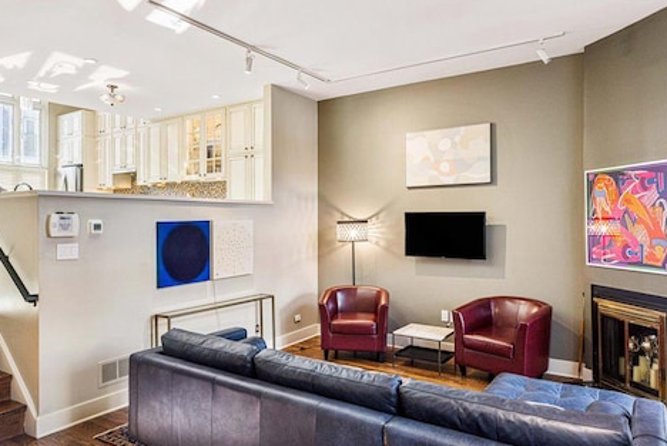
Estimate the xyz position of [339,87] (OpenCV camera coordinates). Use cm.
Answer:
(6, -165, 569)

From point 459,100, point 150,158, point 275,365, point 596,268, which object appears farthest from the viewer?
point 150,158

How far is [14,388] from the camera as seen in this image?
3.35 meters

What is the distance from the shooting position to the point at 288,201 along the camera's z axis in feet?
18.9

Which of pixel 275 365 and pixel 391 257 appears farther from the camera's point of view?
pixel 391 257

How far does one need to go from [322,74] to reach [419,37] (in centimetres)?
133

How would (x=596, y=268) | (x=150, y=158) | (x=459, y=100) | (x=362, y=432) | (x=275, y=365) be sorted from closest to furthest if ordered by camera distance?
1. (x=362, y=432)
2. (x=275, y=365)
3. (x=596, y=268)
4. (x=459, y=100)
5. (x=150, y=158)

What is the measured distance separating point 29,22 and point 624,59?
488 centimetres

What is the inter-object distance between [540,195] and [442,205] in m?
1.01

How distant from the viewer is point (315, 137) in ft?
20.6

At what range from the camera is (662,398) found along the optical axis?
12.2 ft

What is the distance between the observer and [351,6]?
3480 millimetres

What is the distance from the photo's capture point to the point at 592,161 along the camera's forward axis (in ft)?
14.6

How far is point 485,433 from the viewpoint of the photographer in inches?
71.2

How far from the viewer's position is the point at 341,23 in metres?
3.78

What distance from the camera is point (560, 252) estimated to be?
480cm

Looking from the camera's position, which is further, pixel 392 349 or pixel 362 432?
pixel 392 349

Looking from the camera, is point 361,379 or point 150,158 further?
point 150,158

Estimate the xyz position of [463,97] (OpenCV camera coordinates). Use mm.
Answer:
(1436, -1394, 5303)

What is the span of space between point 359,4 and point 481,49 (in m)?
1.56

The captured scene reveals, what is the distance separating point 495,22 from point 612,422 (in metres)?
3.19

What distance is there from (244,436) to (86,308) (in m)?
2.02

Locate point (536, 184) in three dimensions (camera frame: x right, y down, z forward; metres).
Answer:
(2.06, -0.39, 4.93)
